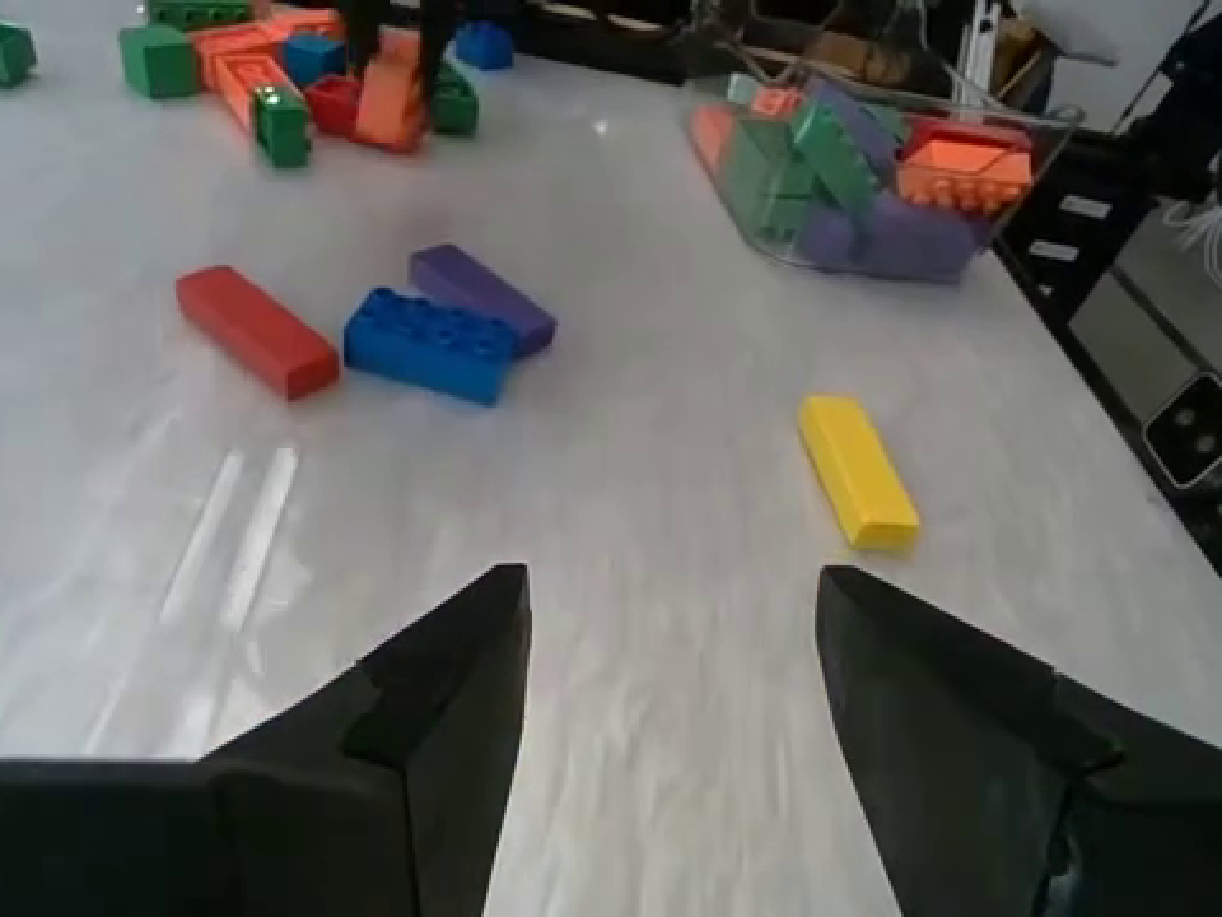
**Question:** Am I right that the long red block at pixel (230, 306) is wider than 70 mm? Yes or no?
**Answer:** no

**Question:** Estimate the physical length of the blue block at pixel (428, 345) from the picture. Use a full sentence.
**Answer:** The true length of the blue block at pixel (428, 345), not its pixel size, is 65 mm.

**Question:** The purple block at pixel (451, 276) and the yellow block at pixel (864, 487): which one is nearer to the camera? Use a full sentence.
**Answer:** Of the purple block at pixel (451, 276) and the yellow block at pixel (864, 487), nearest the camera position is the yellow block.

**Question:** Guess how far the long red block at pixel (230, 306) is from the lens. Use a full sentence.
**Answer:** From where the picture was taken, the long red block at pixel (230, 306) is about 327 mm away.

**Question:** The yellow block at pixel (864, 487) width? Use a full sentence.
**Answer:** The physical width of the yellow block at pixel (864, 487) comes out to 29 mm.

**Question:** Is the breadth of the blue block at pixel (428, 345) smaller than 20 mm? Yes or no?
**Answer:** no

